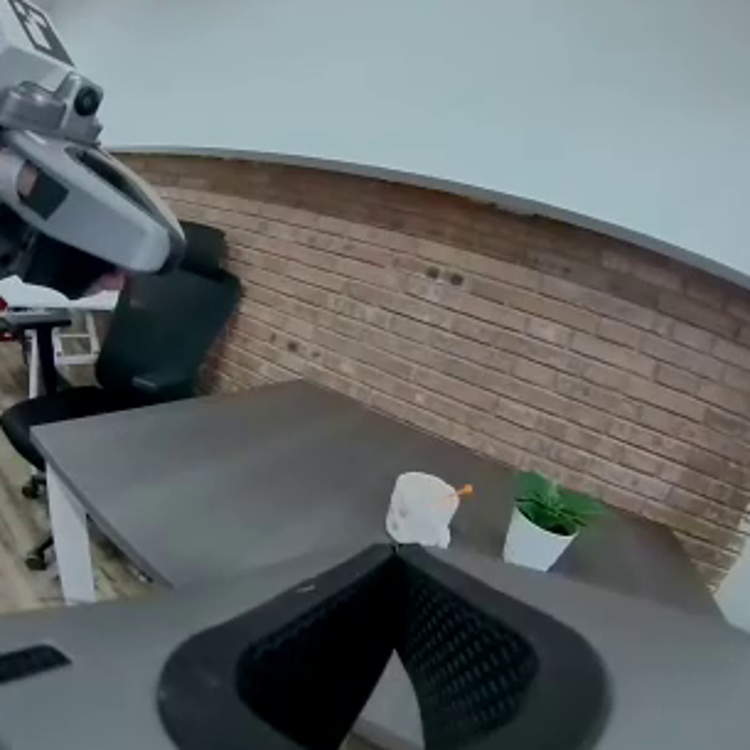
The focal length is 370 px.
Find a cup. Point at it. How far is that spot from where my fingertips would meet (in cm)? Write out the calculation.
Where the fingertips would meet: pixel (383, 537), depth ≈ 10.7 cm
Cup: pixel (424, 510), depth ≈ 52.0 cm
Ahead = object depth - fingertip depth = 52.0 - 10.7 = 41.3 cm
Right of the fingertips ≈ 3.2 cm
Down from the fingertips ≈ 16.2 cm
Straight-line distance = sqrt(ahead^2 + right^2 + down^2) = sqrt(41.3^2 + 3.2^2 + 16.2^2) = 44.5 cm
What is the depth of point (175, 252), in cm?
16.3
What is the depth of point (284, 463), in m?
0.660
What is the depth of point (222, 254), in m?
1.277
